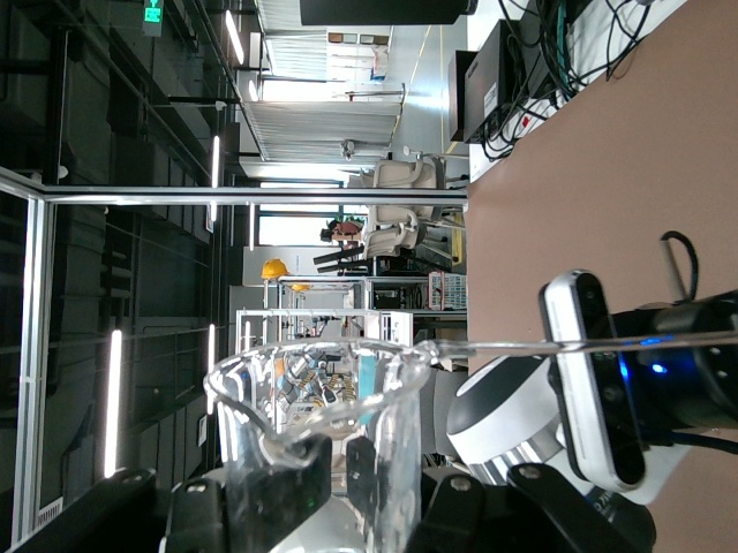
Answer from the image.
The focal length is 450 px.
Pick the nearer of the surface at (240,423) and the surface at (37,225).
surface at (240,423)
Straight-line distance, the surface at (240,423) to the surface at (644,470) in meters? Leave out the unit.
0.170
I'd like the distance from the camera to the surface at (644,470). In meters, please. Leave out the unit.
0.179
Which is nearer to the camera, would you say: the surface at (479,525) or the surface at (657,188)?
surface at (479,525)
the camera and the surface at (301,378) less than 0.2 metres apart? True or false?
true
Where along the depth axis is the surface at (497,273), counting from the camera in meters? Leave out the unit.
1.056
